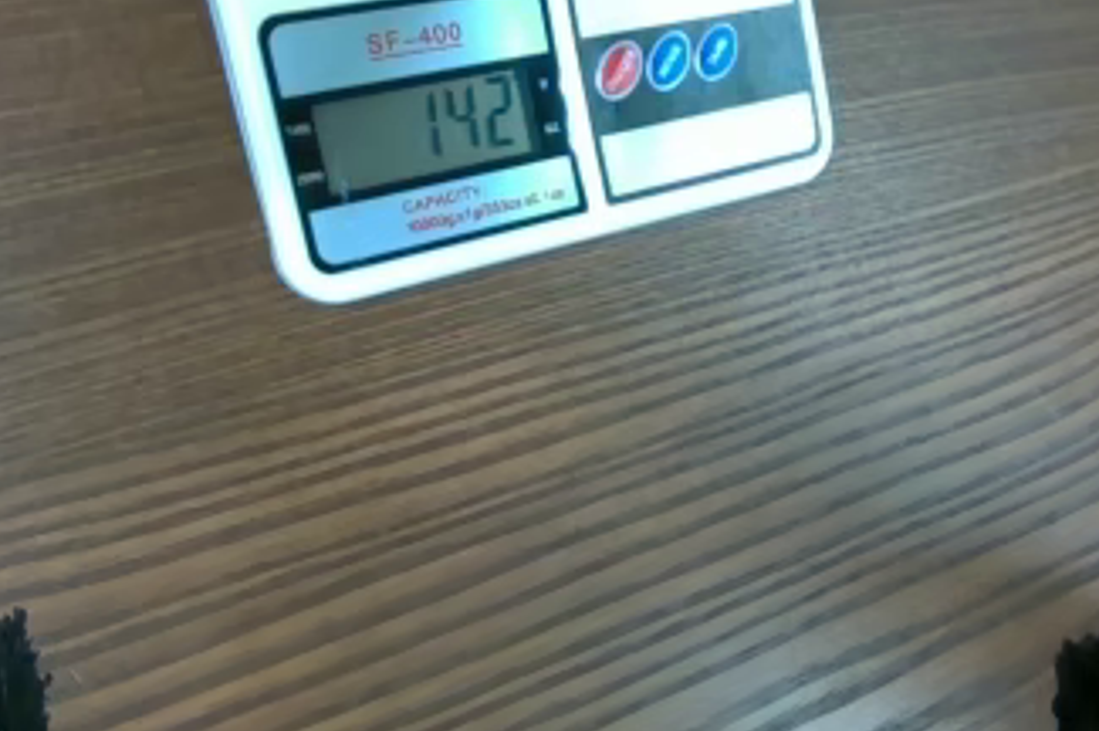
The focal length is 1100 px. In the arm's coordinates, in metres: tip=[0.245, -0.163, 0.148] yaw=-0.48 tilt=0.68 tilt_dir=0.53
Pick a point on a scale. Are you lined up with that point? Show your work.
Scale: at (519, 15)
Where the gripper would land if it went straight down: (282, 523)
Error right in the picture ≈ 0.045 m
Error up in the picture ≈ 0.116 m
Picture right, in the arm's axes = (cos(yaw), sin(yaw)) = (cos(-0.48), sin(-0.48)) = (0.887, -0.462)
Picture up, in the arm's axes = (-sin(yaw), cos(yaw)) = (0.462, 0.887)
Move = error right × picture right + error up × picture up = 0.045 × (0.887, -0.462) + 0.116 × (0.462, 0.887) = (0.094, 0.082) m
Target = tip + move = (0.245, -0.163) + (0.094, 0.082) = (0.339, -0.081) m
Length of the move = √(0.094² + 0.082²) = 0.125 m
Lined up (within 0.02 m)? 0.125 ≥ 0.02, so no
